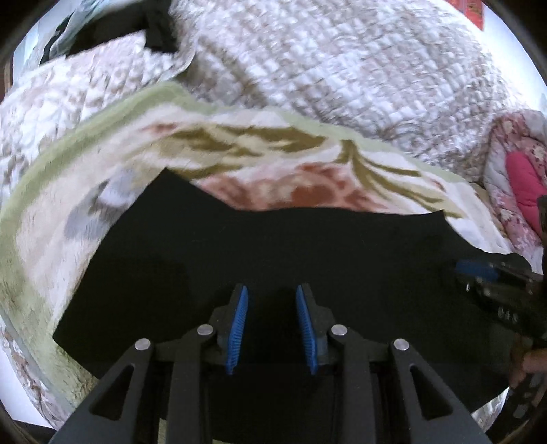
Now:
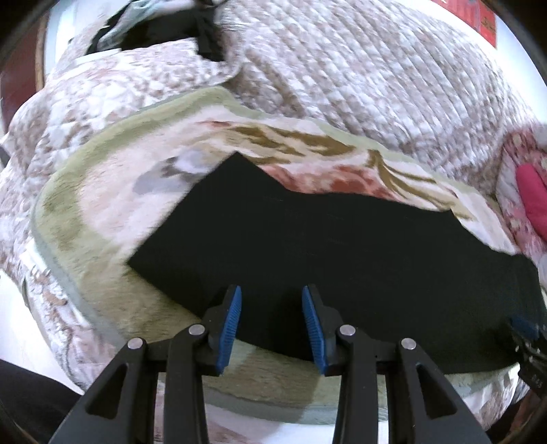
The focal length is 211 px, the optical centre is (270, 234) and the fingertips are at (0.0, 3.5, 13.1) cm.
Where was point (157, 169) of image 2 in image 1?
[87, 200]
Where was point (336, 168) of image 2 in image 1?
[300, 169]
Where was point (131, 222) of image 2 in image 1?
[59, 278]
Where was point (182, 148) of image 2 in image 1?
[117, 167]
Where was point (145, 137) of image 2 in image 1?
[80, 158]
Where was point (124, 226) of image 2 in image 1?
[54, 283]
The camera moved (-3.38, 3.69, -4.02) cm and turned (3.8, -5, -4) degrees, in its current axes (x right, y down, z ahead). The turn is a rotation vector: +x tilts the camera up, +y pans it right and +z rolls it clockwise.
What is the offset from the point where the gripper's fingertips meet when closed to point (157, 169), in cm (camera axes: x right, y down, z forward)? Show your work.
In image 1: (87, 200)
Lens distortion: too large to triangulate
Estimated depth: about 19.3 cm
Right of the camera: about -12.0 cm
Down from the camera: about -7.0 cm
From the fingertips = (right, down, depth) - fingertips = (-12.0, -7.0, 19.3) - (0.0, 3.5, 13.1) = (-12.0, -10.5, 6.2) cm
Would the fingertips close on that exact spot? no
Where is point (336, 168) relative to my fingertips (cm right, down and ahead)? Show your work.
In image 1: (300, 169)
Lens distortion: too large to triangulate
Estimated depth: about 28.8 cm
Right of the camera: about 9.7 cm
Down from the camera: about -9.7 cm
From the fingertips = (right, down, depth) - fingertips = (9.7, -9.7, 28.8) - (0.0, 3.5, 13.1) = (9.7, -13.2, 15.7) cm
Would the fingertips close on that exact spot? no
